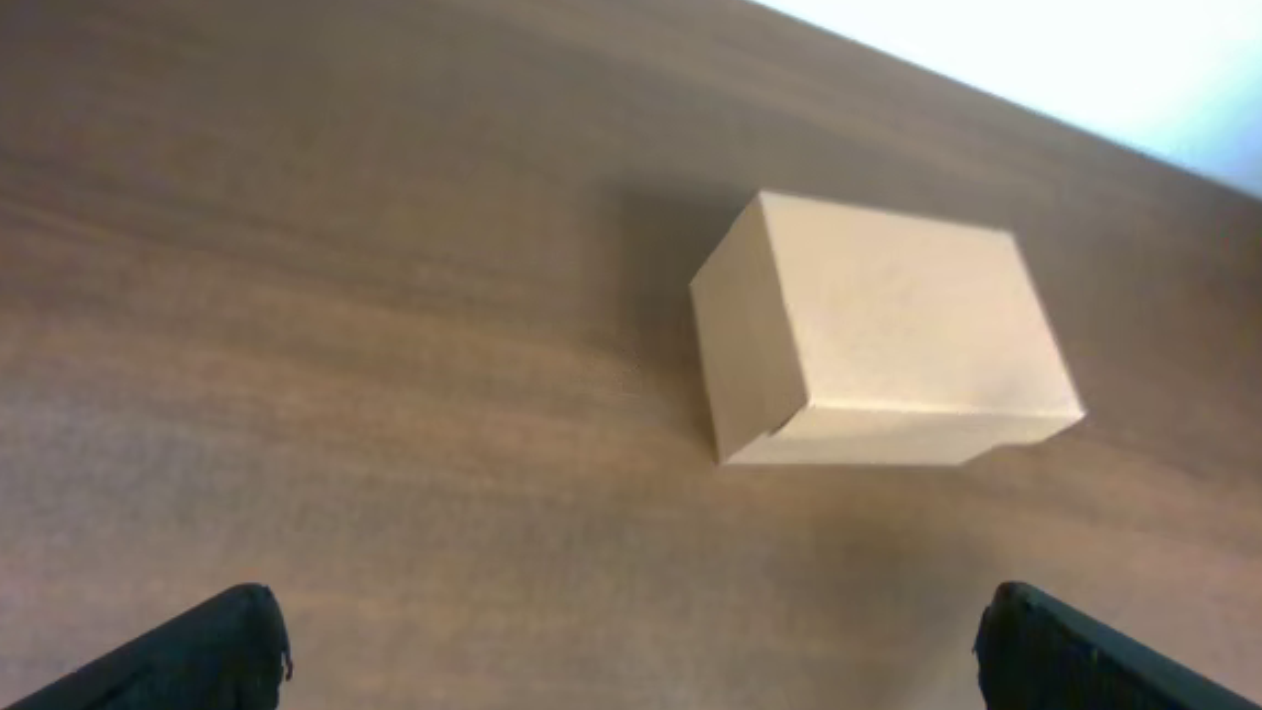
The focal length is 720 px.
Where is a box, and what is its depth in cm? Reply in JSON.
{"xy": [882, 355], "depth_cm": 38.7}
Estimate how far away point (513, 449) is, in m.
0.400
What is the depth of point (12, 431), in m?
0.321
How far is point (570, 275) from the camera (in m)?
0.466
